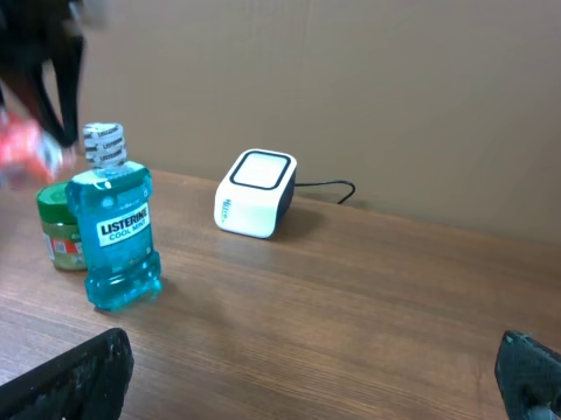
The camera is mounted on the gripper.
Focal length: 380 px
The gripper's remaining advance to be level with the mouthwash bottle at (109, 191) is 22.8 centimeters.
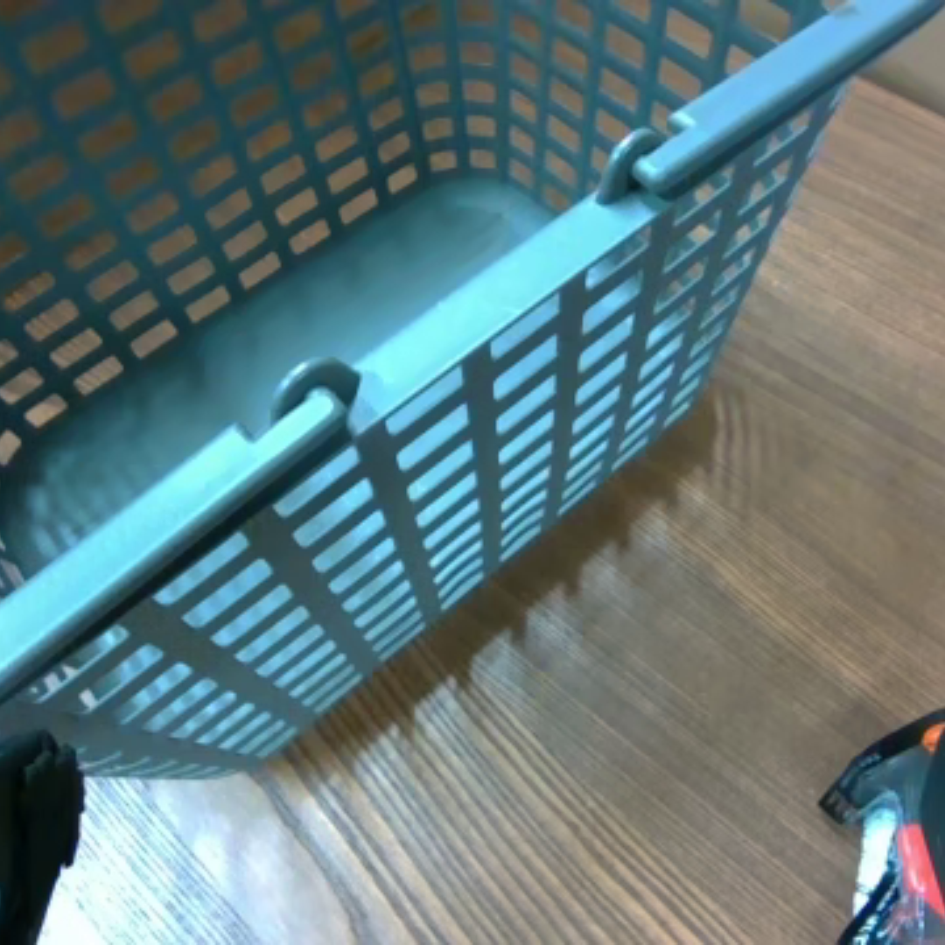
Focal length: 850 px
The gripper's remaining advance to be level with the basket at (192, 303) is 40.5 centimeters.
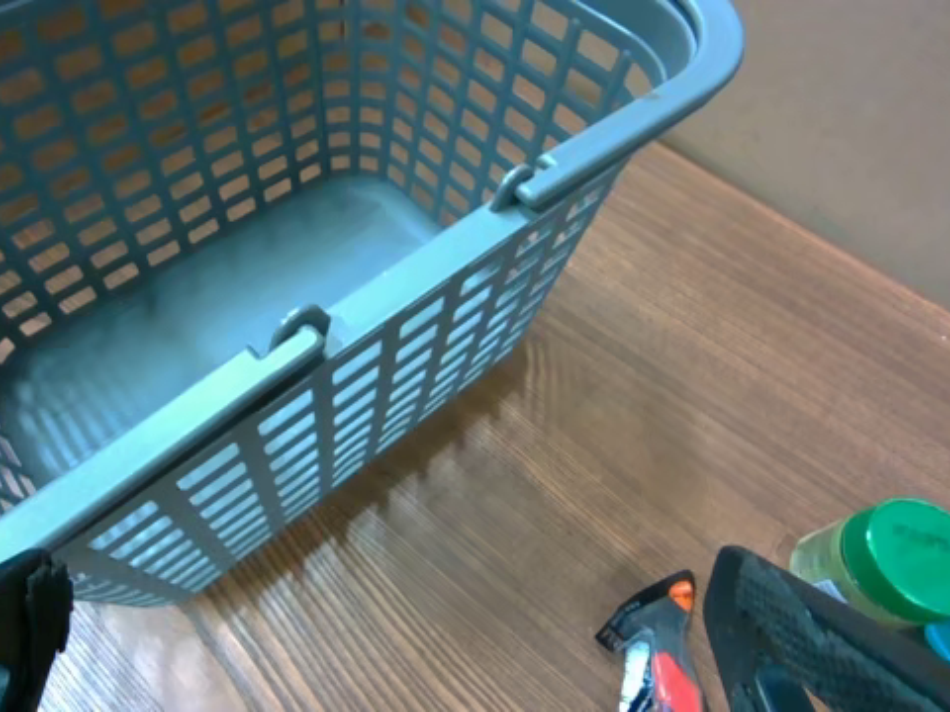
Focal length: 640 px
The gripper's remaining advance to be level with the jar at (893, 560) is 19.9 centimeters.
